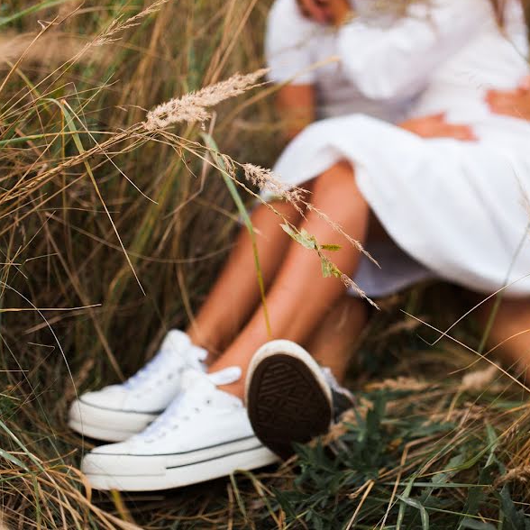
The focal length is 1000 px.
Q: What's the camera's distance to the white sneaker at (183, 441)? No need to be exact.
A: Close to 124 cm.
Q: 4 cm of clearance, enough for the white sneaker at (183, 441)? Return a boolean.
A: False
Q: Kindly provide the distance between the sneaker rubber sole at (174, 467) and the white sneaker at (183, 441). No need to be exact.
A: Best guess: 3 cm.
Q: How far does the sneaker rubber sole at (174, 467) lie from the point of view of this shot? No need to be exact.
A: Roughly 122 cm from the viewpoint.
